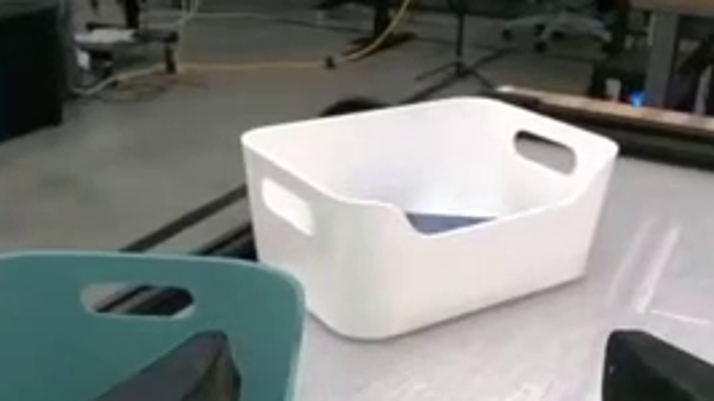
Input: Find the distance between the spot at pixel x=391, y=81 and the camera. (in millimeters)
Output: 3472mm.
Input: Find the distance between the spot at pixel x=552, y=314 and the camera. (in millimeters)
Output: 509mm.
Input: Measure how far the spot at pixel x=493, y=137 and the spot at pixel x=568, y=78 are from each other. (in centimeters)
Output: 290.9cm.
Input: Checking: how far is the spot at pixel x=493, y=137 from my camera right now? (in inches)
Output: 24.5in.
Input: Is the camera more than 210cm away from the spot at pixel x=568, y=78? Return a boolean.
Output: True
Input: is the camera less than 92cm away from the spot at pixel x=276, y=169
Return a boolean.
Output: True
